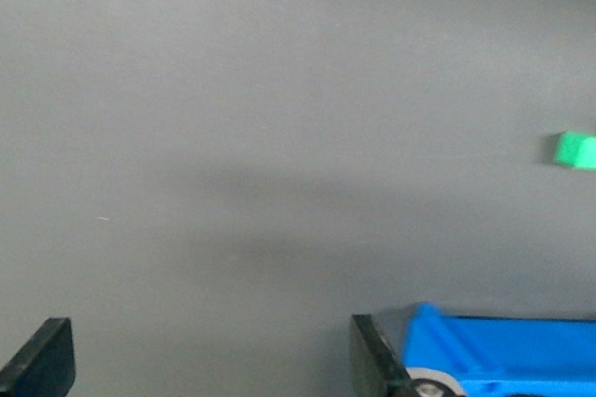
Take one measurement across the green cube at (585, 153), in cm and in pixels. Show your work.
Actual size ~ 4.0 cm
Opposite edges: (583, 169), (588, 135)
Size in pixels = sqrt((588 - 583)**2 + (169 - 135)**2) = 34 px
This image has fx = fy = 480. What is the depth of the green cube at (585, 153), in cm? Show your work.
Distance from the camera = focal length * actual size / size in pixels = 480 * 4.0 / 34 = 56.5 cm
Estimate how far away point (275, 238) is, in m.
0.564
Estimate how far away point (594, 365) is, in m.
0.502
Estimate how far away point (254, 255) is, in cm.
56.8
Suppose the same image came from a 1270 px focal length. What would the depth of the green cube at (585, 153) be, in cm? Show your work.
Distance from the camera = focal length * actual size / size in pixels = 1270 * 4.0 / 34 = 149.4 cm
